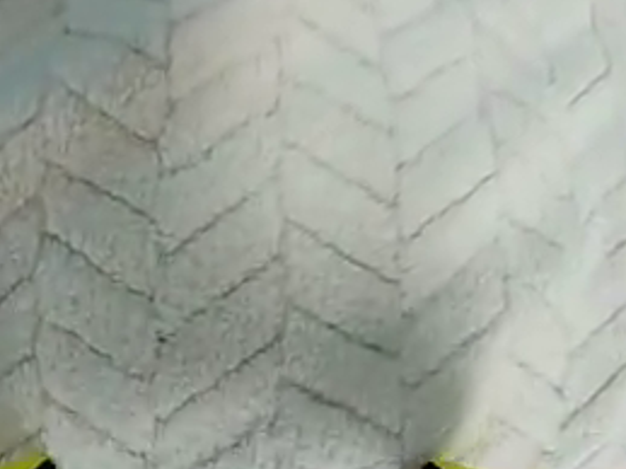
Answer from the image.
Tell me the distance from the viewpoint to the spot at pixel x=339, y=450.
Estimated at 4.1 inches.
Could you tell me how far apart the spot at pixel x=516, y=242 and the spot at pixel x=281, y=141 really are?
Around 2.4 inches.
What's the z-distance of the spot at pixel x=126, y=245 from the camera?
Looks like 4.0 inches.
